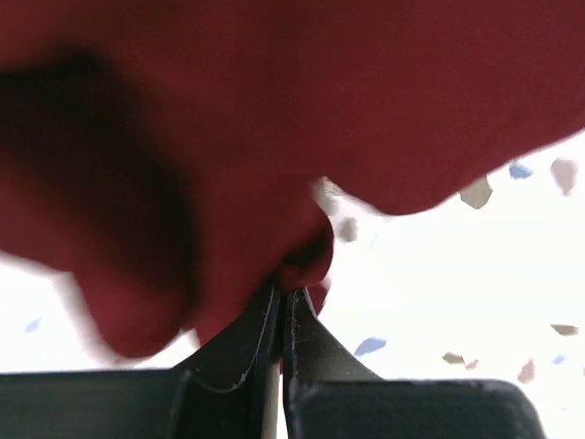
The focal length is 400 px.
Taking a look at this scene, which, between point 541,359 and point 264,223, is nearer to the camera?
point 264,223

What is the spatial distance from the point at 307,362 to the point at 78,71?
0.12m

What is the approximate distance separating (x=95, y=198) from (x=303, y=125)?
7.1 centimetres

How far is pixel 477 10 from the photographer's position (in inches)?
4.57

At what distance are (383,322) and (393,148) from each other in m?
0.11

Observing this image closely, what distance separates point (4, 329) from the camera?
0.667 ft

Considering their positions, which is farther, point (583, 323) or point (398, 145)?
point (583, 323)

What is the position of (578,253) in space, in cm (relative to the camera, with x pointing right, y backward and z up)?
(14.0, -18.8, -1.7)

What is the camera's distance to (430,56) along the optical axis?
12.2 centimetres

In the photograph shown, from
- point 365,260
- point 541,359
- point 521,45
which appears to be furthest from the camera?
point 541,359

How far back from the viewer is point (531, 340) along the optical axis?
0.21 m

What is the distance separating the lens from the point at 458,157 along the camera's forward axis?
0.13 meters

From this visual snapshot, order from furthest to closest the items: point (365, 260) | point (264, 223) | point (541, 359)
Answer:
point (541, 359), point (365, 260), point (264, 223)

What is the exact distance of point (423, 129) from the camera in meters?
0.13

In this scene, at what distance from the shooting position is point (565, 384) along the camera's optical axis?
222 mm

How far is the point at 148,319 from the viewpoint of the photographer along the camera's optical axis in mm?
139

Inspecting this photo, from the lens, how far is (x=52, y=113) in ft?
0.43

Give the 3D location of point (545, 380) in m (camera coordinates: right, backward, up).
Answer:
(0.145, -0.220, -0.092)

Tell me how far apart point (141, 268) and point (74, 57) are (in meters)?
0.07

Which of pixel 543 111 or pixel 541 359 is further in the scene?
pixel 541 359

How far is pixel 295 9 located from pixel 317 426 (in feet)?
0.41

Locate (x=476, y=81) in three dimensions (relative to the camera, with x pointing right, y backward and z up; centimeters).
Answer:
(5.7, -12.2, 4.3)

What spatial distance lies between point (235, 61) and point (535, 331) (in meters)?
0.20
